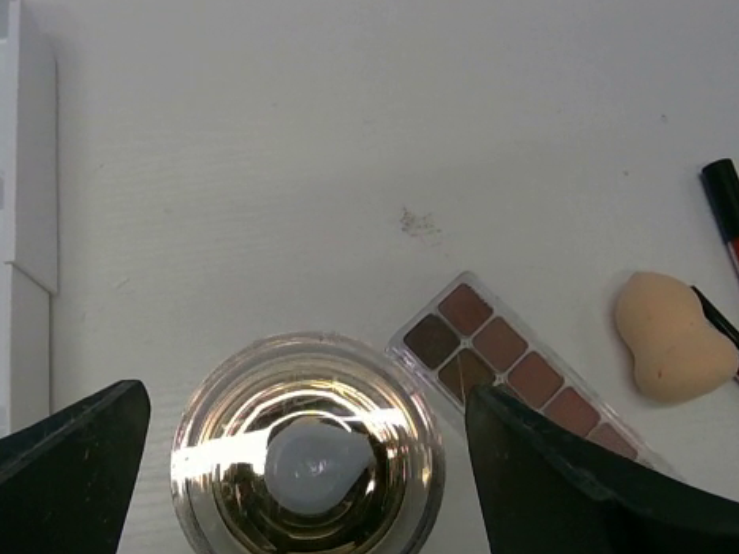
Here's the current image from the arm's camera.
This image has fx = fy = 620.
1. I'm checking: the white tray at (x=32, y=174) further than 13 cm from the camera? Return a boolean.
true
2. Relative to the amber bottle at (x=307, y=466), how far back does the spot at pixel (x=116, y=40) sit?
about 20.4 cm
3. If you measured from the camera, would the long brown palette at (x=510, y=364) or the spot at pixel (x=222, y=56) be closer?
the long brown palette at (x=510, y=364)
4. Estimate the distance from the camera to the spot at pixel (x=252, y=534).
about 9.8 cm
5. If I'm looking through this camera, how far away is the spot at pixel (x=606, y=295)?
about 28.4 cm
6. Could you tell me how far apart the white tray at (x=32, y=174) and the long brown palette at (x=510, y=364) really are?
about 21.1 cm
